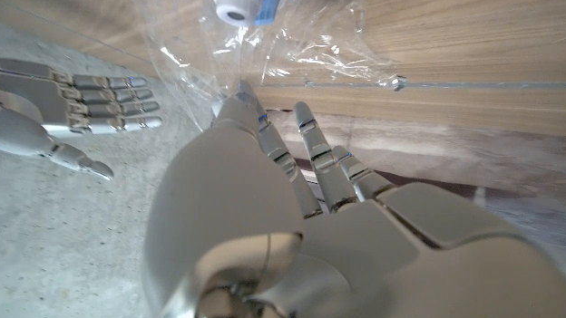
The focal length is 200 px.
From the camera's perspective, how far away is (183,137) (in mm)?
887

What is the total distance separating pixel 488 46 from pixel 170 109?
911 millimetres

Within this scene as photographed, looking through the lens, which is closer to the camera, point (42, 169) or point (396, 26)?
point (396, 26)

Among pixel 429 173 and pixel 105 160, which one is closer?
pixel 429 173

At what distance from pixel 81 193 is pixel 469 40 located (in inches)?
38.56

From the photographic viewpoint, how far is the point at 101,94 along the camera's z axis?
0.978ft

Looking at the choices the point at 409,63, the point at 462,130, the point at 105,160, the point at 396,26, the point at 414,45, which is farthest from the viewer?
the point at 105,160

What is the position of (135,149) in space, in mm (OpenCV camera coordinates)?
(-561, -31, 750)

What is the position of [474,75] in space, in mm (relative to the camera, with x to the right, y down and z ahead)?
(238, -95, 261)

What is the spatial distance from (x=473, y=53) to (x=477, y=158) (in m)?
0.36

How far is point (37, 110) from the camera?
241 millimetres

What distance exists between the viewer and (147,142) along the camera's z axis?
2.552 feet

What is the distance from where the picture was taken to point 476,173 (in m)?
0.46

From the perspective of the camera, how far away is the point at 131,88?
32.8 cm

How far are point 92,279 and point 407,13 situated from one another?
3.611ft

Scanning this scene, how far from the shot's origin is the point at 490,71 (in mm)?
244

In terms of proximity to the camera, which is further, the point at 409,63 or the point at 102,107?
the point at 102,107

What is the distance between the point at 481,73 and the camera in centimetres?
25.4

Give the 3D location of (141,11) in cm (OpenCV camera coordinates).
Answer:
(-19.4, -18.6, 27.5)

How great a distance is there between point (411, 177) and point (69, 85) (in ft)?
2.28

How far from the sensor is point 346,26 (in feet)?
0.72

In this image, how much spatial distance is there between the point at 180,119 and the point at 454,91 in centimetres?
89.3

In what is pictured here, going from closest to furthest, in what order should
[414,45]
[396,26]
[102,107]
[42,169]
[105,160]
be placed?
[396,26]
[414,45]
[102,107]
[42,169]
[105,160]
